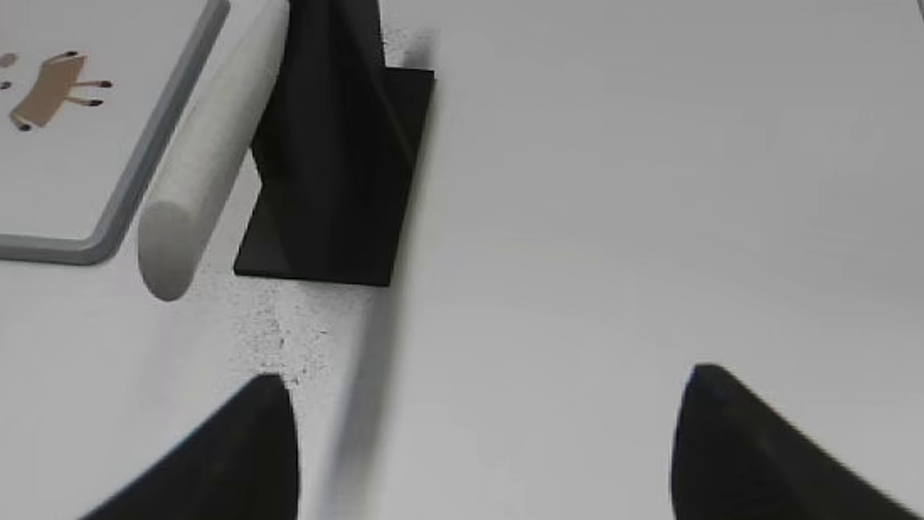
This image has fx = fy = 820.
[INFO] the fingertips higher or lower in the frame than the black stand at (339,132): lower
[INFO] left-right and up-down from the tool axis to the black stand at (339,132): left by 2.6 inches, down by 1.3 inches
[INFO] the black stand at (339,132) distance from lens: 15.6 inches
